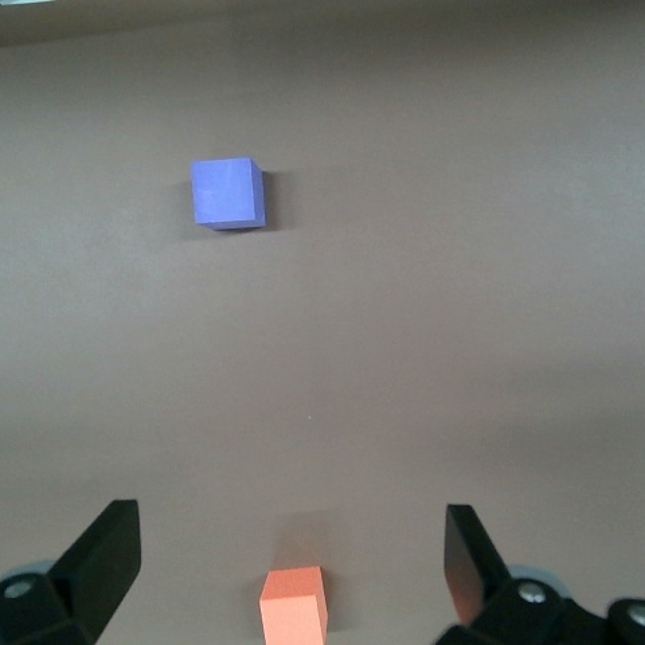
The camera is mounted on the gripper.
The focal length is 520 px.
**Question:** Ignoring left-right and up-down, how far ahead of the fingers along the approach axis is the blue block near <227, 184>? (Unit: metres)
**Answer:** 0.36 m.

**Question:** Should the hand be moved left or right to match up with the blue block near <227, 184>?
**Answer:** Left.

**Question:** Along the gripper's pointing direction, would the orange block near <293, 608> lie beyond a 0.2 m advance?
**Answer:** Yes.

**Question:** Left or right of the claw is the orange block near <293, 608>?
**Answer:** Left.

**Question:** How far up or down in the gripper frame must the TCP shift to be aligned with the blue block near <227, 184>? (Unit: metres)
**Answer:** Up 0.15 m.

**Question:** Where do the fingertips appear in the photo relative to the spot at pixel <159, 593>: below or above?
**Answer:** Above.

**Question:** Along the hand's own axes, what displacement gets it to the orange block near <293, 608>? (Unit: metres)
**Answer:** Left 0.03 m; down 0.28 m; forward 0.35 m.

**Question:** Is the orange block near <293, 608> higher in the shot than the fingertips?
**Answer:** No.

